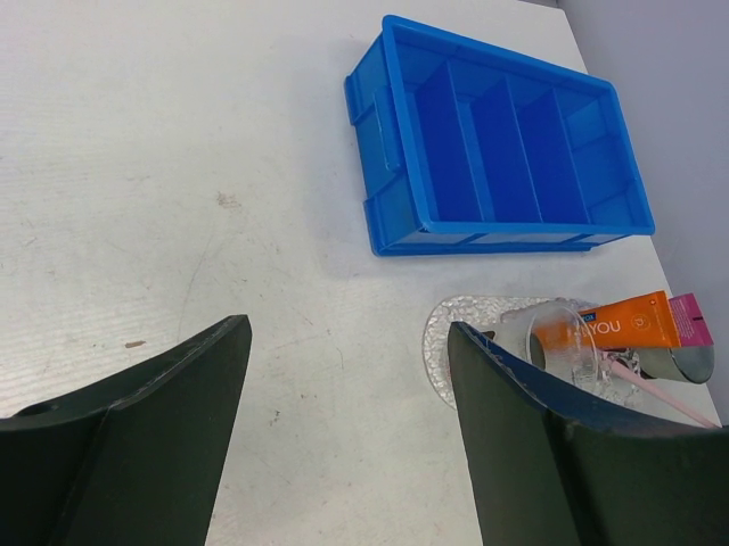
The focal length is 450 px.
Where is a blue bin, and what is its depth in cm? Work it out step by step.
Pixel: (494, 148)
Endpoints: (496, 48), (501, 251)
Span in the image = √((501 − 496)² + (251 − 48)²) = 203 px
True span ≈ 20.6 cm
Distance from the camera = focal length × true span ÷ span in the image = 450 × 20.6 ÷ 203 = 45.7 cm
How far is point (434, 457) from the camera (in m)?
0.398
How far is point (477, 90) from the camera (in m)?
0.502
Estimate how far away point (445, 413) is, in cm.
41.5
